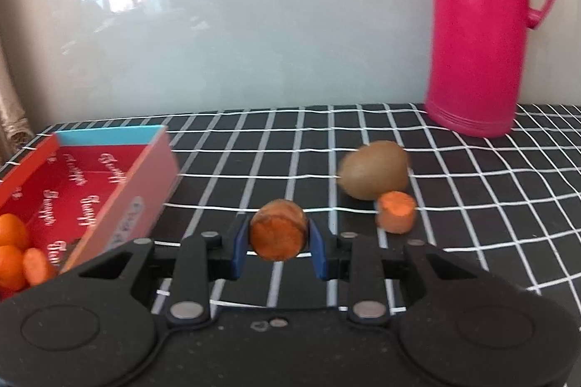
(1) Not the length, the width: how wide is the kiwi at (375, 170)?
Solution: 4.2 cm
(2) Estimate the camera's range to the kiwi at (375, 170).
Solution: 23.4 cm
